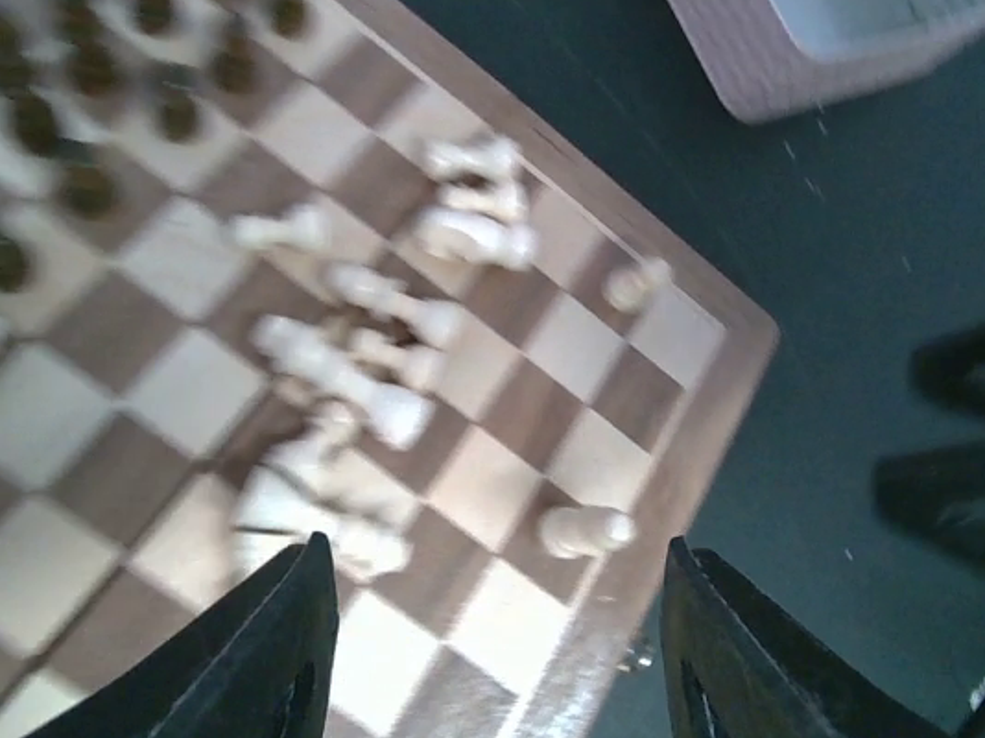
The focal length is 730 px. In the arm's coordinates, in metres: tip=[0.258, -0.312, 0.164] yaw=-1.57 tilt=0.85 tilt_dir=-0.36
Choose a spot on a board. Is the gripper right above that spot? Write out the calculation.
Board: at (71, 506)
Spot straight below the gripper: (338, 585)
Error right in the picture ≈ -0.073 m
Error up in the picture ≈ 0.020 m
Picture right, in the arm's axes = (cos(yaw), sin(yaw)) = (cos(-1.57), sin(-1.57)) = (0.001, -1.000)
Picture up, in the arm's axes = (-sin(yaw), cos(yaw)) = (1.000, 0.001)
Move = error right * picture right + error up * picture up = -0.073 * (0.001, -1.000) + 0.020 * (1.000, 0.001) = (0.020, 0.073) m
Goal = tip + move = (0.258, -0.312) + (0.020, 0.073) = (0.278, -0.239) m
Length of the move = sqrt(0.020^2 + 0.073^2) = 0.076 m
Lined up (within 0.02 m)? 0.076 >= 0.02, so no
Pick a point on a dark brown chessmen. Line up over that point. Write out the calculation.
Dark brown chessmen: at (233, 63)
Spot straight below the gripper: (338, 585)
Error right in the picture ≈ -0.048 m
Error up in the picture ≈ 0.157 m
Picture right, in the arm's axes = (cos(yaw), sin(yaw)) = (cos(-1.57), sin(-1.57)) = (0.001, -1.000)
Picture up, in the arm's axes = (-sin(yaw), cos(yaw)) = (1.000, 0.001)
Move = error right * picture right + error up * picture up = -0.048 * (0.001, -1.000) + 0.157 * (1.000, 0.001) = (0.157, 0.048) m
Goal = tip + move = (0.258, -0.312) + (0.157, 0.048) = (0.415, -0.264) m
Length of the move = sqrt(0.157^2 + 0.048^2) = 0.164 m
Lined up before the move (within 0.02 m)? 0.164 >= 0.02, so no
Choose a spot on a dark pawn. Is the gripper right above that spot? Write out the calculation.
Dark pawn: at (176, 80)
Spot straight below the gripper: (338, 585)
Error right in the picture ≈ -0.062 m
Error up in the picture ≈ 0.138 m
Picture right, in the arm's axes = (cos(yaw), sin(yaw)) = (cos(-1.57), sin(-1.57)) = (0.001, -1.000)
Picture up, in the arm's axes = (-sin(yaw), cos(yaw)) = (1.000, 0.001)
Move = error right * picture right + error up * picture up = -0.062 * (0.001, -1.000) + 0.138 * (1.000, 0.001) = (0.138, 0.062) m
Goal = tip + move = (0.258, -0.312) + (0.138, 0.062) = (0.396, -0.250) m
Length of the move = sqrt(0.138^2 + 0.062^2) = 0.151 m
Lined up (within 0.02 m)? 0.151 >= 0.02, so no
